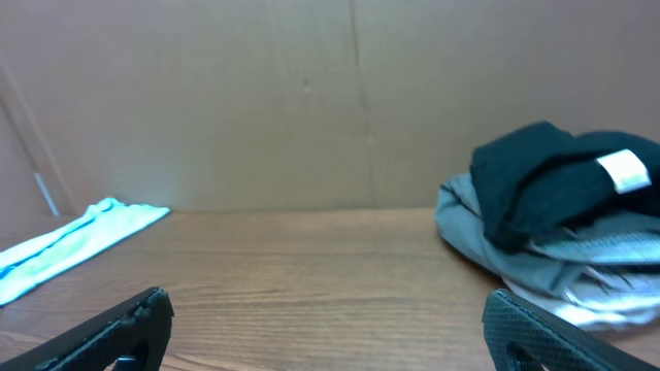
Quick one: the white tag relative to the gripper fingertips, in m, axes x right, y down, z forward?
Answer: (0.262, -0.050, 0.197)
